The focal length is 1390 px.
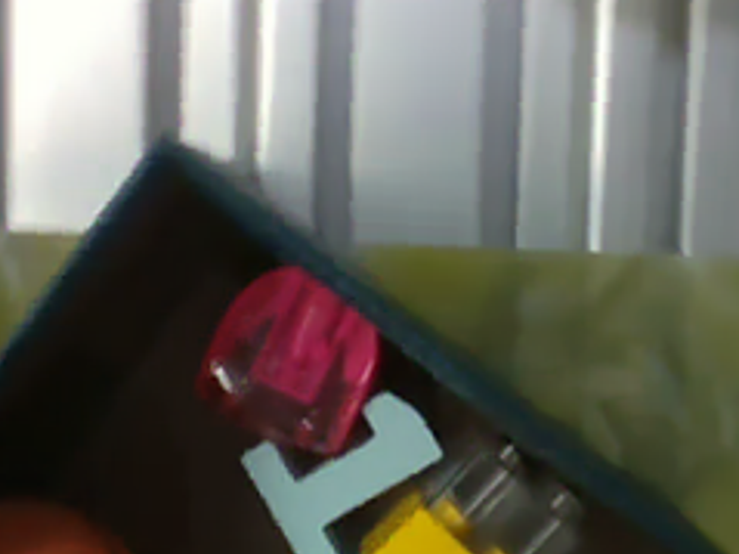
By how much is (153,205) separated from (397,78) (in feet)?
0.258

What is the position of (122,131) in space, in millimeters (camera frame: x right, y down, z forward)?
(-57, -33, 329)

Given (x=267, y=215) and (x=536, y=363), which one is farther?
(x=536, y=363)

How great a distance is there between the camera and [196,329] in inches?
12.57

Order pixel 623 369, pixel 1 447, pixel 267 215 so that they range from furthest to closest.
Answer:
pixel 623 369 → pixel 1 447 → pixel 267 215

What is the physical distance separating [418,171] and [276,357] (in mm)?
58

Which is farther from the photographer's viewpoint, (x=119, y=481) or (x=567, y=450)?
(x=119, y=481)

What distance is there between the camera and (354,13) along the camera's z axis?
32.9 cm

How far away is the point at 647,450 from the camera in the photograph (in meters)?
0.328

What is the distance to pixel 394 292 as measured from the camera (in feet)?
1.073

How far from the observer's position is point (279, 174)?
32.9cm

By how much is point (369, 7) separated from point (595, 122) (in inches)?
2.32

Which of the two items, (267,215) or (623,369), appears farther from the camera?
(623,369)

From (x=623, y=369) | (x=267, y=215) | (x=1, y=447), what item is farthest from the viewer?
(x=623, y=369)

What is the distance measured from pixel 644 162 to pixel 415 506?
9.9cm

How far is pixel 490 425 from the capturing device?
1.018ft

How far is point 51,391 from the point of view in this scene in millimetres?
309

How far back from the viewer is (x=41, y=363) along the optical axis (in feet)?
0.986

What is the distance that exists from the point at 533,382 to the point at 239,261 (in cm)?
7.4

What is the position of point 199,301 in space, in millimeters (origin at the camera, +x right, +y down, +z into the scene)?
(-38, 6, 319)

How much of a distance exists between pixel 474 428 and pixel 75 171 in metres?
0.110

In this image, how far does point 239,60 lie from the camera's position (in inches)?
12.95

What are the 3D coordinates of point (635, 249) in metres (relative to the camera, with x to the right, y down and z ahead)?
(0.063, -0.007, 0.329)
